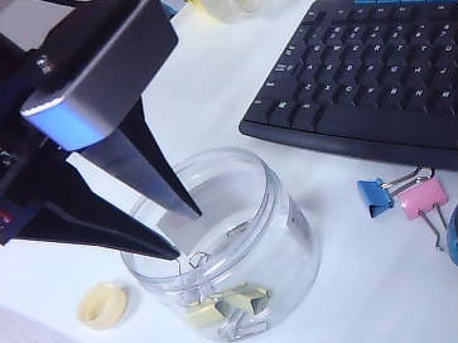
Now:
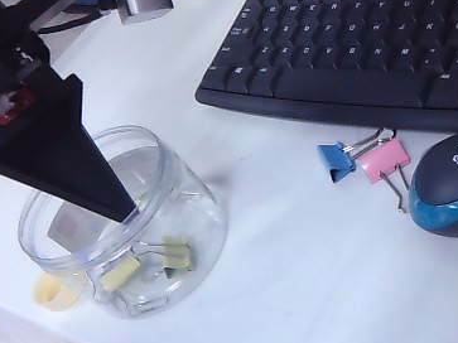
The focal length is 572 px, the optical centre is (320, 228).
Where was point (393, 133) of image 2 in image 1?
[431, 172]
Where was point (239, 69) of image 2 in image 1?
[282, 104]
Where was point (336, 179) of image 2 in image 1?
[374, 215]
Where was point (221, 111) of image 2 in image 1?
[263, 143]
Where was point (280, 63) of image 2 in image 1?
[323, 100]
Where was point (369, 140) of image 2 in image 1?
[407, 178]
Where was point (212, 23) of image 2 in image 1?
[256, 57]
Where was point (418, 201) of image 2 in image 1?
[457, 241]
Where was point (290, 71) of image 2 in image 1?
[333, 108]
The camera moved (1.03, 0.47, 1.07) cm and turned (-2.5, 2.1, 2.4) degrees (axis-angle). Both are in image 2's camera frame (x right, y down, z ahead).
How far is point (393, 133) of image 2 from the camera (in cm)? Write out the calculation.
Same point in image 1: (431, 172)
Lens distortion: small
Corrected for the turn = (431, 172) rotated by (2.5, -2.1, -2.4) degrees = (407, 143)
Disparity in x = 407 - 393 = 14 px
Pixels from centre = 407 - 320 = 87 px
Depth = (focal length * move right - pixels from centre * move ahead) / disparity = (572 * 1.03 - 87 * 1.07) / 14 = (589.16 - 93.09) / 14 = 496.07 / 14 = 35.4 cm
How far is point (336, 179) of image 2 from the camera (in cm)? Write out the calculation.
Same point in image 1: (374, 215)
Lens distortion: small
Corrected for the turn = (374, 215) rotated by (2.5, -2.1, -2.4) degrees = (352, 188)
Disparity in x = 352 - 336 = 16 px
Pixels from centre = 352 - 320 = 32 px
Depth = (focal length * move right - pixels from centre * move ahead) / disparity = (572 * 1.03 - 32 * 1.07) / 16 = (589.16 - 34.24) / 16 = 554.92 / 16 = 34.7 cm
